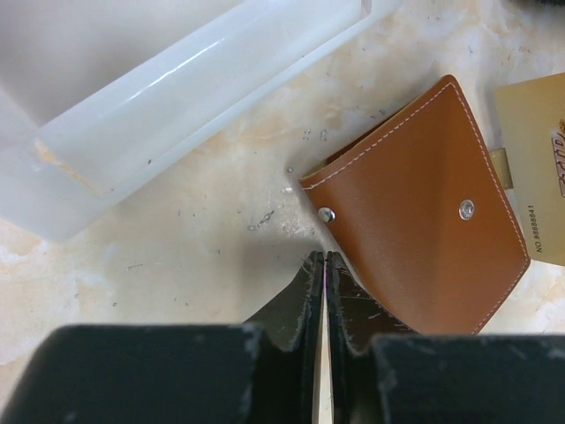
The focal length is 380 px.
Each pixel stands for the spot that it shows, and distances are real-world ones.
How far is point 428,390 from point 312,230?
0.122m

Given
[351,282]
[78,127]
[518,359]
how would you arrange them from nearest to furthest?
[518,359] → [78,127] → [351,282]

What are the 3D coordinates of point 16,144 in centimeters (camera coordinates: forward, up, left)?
(7.6, 1.3, 4.9)

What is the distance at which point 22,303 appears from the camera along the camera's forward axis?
0.406 ft

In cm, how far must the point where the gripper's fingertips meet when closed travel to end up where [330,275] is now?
3.2

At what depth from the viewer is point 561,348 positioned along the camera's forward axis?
0.030m

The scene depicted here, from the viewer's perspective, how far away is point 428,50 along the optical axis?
0.158 m

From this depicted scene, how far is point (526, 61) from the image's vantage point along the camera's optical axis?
176 millimetres

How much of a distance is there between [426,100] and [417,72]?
21 mm

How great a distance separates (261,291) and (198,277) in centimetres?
2.4

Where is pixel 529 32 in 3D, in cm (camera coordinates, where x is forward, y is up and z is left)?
(17.4, 8.9, -12.1)

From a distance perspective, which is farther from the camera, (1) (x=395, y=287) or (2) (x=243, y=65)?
(1) (x=395, y=287)

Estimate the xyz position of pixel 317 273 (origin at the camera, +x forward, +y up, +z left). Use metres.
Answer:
(0.118, -0.019, -0.011)

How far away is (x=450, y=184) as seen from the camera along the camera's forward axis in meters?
0.152

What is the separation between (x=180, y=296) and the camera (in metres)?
0.138

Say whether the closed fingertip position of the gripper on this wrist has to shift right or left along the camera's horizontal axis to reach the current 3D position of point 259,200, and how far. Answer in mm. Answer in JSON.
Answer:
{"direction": "left", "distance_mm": 24}

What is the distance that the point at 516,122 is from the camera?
154 mm

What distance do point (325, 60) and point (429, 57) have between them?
0.051m

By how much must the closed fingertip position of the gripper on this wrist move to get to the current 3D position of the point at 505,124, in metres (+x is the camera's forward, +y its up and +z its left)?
(0.011, 0.058, -0.083)

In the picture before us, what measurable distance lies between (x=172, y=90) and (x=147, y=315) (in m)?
0.080

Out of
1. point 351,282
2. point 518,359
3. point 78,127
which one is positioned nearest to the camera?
point 518,359

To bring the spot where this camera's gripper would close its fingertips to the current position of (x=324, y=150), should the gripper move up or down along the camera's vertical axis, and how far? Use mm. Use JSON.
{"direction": "up", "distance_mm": 43}

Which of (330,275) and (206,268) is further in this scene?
(206,268)

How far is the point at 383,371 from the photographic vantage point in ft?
0.102

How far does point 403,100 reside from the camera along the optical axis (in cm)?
15.7

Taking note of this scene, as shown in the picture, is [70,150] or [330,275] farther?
[330,275]

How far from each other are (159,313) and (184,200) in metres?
0.040
